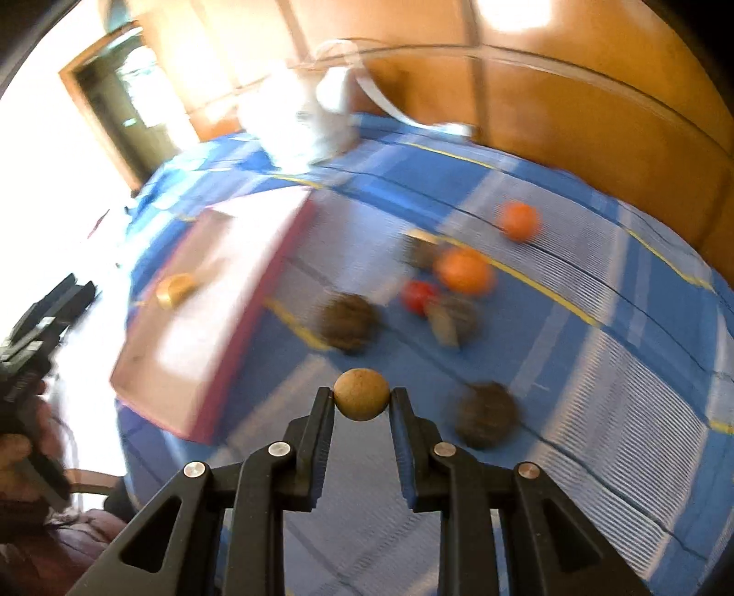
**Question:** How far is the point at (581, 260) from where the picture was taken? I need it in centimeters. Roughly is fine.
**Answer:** 20

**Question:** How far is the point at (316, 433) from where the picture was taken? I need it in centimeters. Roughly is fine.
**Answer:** 8

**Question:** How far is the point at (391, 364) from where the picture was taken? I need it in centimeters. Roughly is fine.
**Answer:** 20

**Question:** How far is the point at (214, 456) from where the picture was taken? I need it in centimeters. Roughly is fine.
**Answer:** 19

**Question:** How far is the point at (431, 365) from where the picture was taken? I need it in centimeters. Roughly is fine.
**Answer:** 19

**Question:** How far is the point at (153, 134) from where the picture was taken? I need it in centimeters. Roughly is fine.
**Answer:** 252

